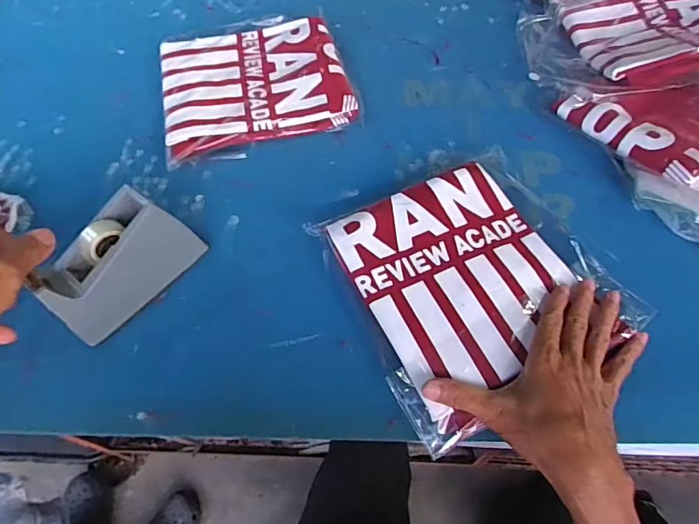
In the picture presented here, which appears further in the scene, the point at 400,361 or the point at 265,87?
the point at 265,87

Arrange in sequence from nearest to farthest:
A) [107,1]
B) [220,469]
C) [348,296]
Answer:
[348,296], [107,1], [220,469]

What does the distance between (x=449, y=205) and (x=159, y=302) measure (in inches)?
12.24

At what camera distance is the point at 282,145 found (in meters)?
0.579

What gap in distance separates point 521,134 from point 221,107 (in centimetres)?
37.4

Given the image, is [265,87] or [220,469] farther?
[220,469]

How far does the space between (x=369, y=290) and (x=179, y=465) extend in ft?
3.324

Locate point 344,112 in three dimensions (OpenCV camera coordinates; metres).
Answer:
(-0.005, -0.185, 0.585)

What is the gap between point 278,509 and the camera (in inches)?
47.03

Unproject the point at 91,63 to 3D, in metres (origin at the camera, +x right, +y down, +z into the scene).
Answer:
(-0.362, -0.279, 0.689)

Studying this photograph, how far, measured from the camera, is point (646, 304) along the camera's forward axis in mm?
428

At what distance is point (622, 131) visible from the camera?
1.733 feet

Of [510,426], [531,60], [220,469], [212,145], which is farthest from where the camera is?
[220,469]

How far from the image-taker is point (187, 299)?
47.7cm

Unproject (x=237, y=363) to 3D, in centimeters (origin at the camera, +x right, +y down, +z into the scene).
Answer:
(-10.4, 9.5, 44.4)

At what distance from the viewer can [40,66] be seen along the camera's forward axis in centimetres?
68.7

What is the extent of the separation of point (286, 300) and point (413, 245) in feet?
0.457

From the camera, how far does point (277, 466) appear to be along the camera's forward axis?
3.984ft

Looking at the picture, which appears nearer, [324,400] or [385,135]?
[324,400]

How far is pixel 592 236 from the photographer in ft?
1.582

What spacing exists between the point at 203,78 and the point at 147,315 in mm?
335

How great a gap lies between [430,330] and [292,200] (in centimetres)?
22.6

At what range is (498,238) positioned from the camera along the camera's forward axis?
0.475m
